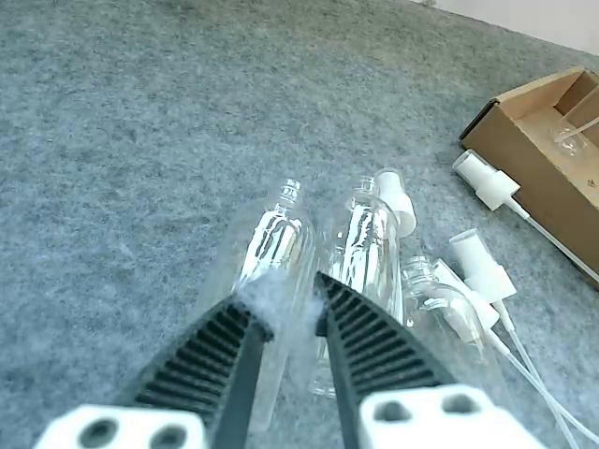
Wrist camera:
Question: Depth of the spot at pixel (564, 62) from the viewer, in inches? A rough figure will do.
Answer: Approx. 18 inches.

Question: How much farther away does the spot at pixel (577, 231) sit than the spot at pixel (65, 354), in inches? A rough figure will do.
Answer: Approx. 4 inches.

Question: How far is the spot at pixel (433, 152) from where the picture was taken, in inches? A rough figure will do.
Answer: Approx. 12 inches.

Question: What's the 3D distance the spot at pixel (65, 354) to the spot at pixel (564, 62), in inches? A rough figure will do.
Answer: Approx. 21 inches.

Question: So how far away from us is the spot at pixel (521, 275) in this picture, in inches? A rough figure will do.
Answer: Approx. 10 inches.

Question: Estimate the distance from the camera to the spot at pixel (249, 114). (in inches) A rough figure will do.
Answer: Approx. 11 inches.

Question: Compute the depth of the spot at pixel (28, 137) in camera coordinates. (in inches) A rough figure will do.
Answer: Approx. 8 inches.

Question: How far apart, point to point, are the spot at pixel (433, 152) and the spot at pixel (577, 231), in inches? A rough figure will do.
Answer: Approx. 4 inches.

